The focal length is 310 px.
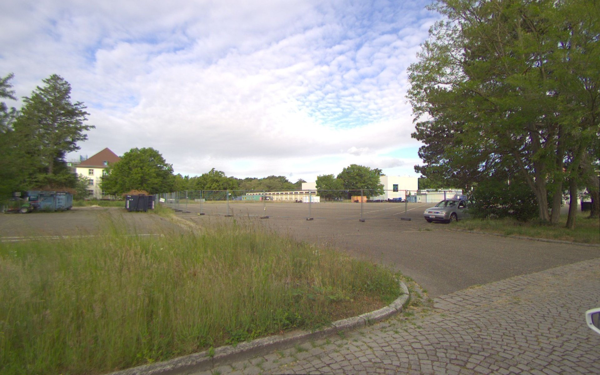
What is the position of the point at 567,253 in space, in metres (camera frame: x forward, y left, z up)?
(8.55, -7.38, -1.71)

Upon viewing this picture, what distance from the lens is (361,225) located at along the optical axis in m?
16.1

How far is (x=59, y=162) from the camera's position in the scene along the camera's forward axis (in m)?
74.7

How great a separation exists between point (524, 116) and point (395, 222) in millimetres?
8019

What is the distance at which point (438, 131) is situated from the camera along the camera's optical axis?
74.4 ft

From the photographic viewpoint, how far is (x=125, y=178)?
2687 inches

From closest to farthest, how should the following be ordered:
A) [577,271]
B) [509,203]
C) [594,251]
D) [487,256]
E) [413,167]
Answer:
[577,271] → [487,256] → [594,251] → [509,203] → [413,167]

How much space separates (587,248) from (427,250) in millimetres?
5052

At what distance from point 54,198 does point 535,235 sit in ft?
110

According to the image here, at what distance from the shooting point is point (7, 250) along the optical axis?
5.17 metres

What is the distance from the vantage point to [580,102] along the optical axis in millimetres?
9786

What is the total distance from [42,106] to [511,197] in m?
89.1

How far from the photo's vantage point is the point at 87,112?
251 feet

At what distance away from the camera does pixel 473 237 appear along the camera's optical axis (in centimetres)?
1148

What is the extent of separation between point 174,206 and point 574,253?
112ft

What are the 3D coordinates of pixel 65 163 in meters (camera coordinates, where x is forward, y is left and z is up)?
(77.31, 59.56, 6.33)

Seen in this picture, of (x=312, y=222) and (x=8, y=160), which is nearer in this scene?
(x=312, y=222)

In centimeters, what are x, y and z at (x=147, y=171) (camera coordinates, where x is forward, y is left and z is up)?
(7684, 3866, 437)

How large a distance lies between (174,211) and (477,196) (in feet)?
79.6

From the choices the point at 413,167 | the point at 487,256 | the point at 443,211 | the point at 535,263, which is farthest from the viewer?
the point at 413,167

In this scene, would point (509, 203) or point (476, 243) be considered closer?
point (476, 243)

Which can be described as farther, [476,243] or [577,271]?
[476,243]

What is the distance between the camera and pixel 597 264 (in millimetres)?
7456
